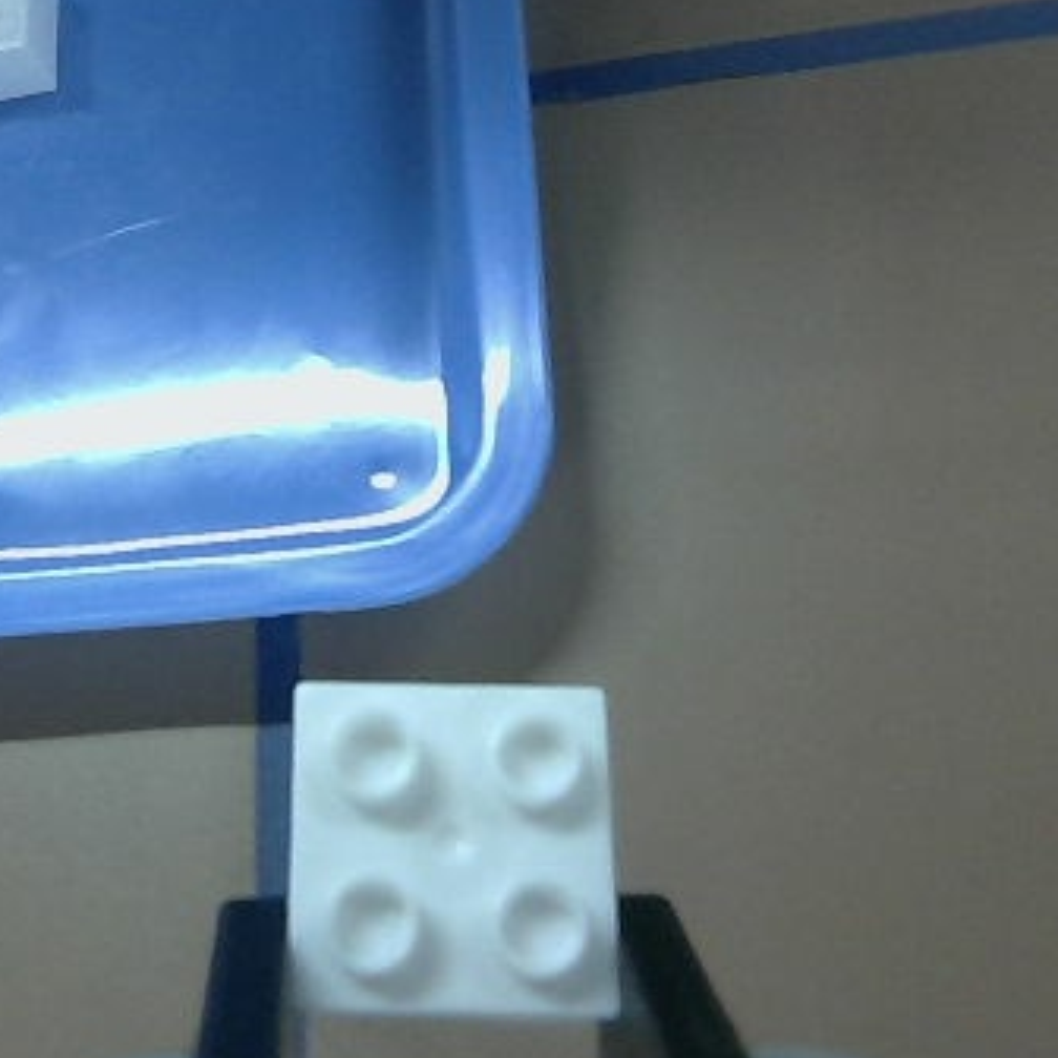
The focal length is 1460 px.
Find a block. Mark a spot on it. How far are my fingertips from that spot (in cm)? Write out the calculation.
Where the fingertips would meet: pixel (446, 993), depth ≈ 16.0 cm
Block: pixel (451, 880), depth ≈ 14.1 cm
Ahead = object depth - fingertip depth = 14.1 - 16.0 = -1.9 cm
Right of the fingertips ≈ -0.1 cm
Down from the fingertips ≈ -1.8 cm
Straight-line distance = sqrt(ahead^2 + right^2 + down^2) = sqrt((-1.9)^2 + (-0.1)^2 + (-1.8)^2) = 2.6 cm
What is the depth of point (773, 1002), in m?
0.262
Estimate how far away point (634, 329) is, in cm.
31.5
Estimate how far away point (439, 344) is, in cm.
32.2
